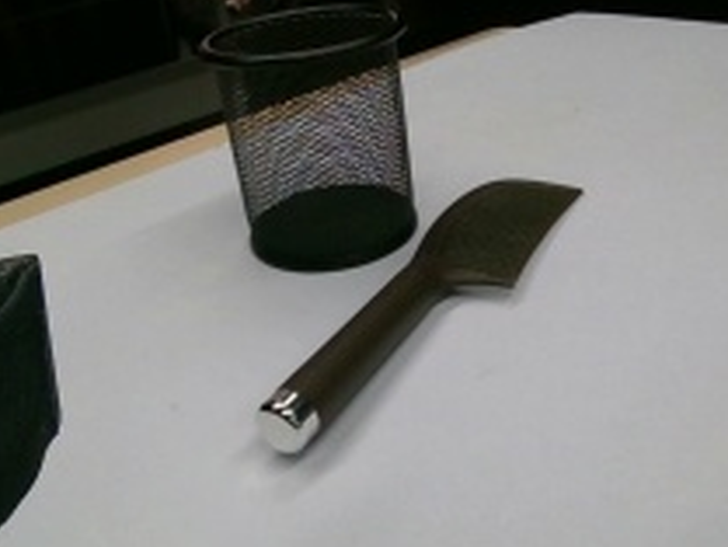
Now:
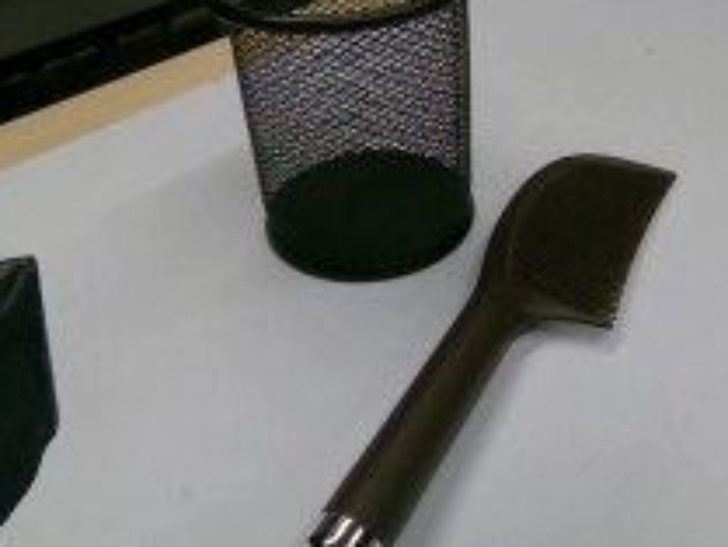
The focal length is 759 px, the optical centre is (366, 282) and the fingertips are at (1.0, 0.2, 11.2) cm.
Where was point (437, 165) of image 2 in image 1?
[387, 190]
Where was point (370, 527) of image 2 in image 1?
[310, 399]
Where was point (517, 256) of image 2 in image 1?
[444, 242]
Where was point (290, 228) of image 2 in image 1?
[269, 237]
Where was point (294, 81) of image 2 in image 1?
[273, 140]
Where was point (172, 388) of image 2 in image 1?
[167, 346]
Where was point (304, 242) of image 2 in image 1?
[280, 246]
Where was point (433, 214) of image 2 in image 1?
[382, 220]
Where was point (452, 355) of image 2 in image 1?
[384, 300]
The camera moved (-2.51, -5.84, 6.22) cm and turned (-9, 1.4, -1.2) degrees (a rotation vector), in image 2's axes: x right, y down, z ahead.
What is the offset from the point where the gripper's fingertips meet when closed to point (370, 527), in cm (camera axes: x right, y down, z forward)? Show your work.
In image 1: (310, 399)
Lens distortion: small
With the camera's turn undone = (310, 399) rotated by (9, -1.4, 1.2) degrees = (291, 278)
Disparity in y = 278 - 527 = -249 px
Pixels from centre = 278 - 282 = -4 px
Depth = (focal length · move down - pixels from centre · move ahead) / disparity = (759 · (-5.84) - (-4) · 6.22) / (-249) = (-4432.56 - (-24.88)) / (-249) = -4407.68 / (-249) = 17.7 cm
Right of the camera = (x - centre x) · depth / focal length = (370 - 366) · 17.7 / 759 = 0.1 cm
Down from the camera = (y - centre y) · depth / focal length = (527 - 282) · 17.7 / 759 = 5.7 cm
Offset = (right, down, depth) - fingertips = (0.1, 5.7, 17.7) - (1.0, 0.2, 11.2) = (-0.9, 5.5, 6.5) cm
Between the fingers? no
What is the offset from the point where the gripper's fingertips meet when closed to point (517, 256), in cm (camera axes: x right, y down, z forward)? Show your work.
In image 1: (444, 242)
Lens distortion: small
With the camera's turn undone = (444, 242) rotated by (9, -1.4, 1.2) degrees = (429, 122)
Disparity in y = 122 - 256 = -134 px
Pixels from centre = 122 - 282 = -160 px
Depth = (focal length · move down - pixels from centre · move ahead) / disparity = (759 · (-5.84) - (-160) · 6.22) / (-134) = (-4432.56 - (-995.2)) / (-134) = -3437.36 / (-134) = 25.7 cm
Right of the camera = (x - centre x) · depth / focal length = (517 - 366) · 25.7 / 759 = 5.1 cm
Down from the camera = (y - centre y) · depth / focal length = (256 - 282) · 25.7 / 759 = -0.9 cm
Offset = (right, down, depth) - fingertips = (5.1, -0.9, 25.7) - (1.0, 0.2, 11.2) = (4.1, -1.1, 14.5) cm
Between the fingers? no
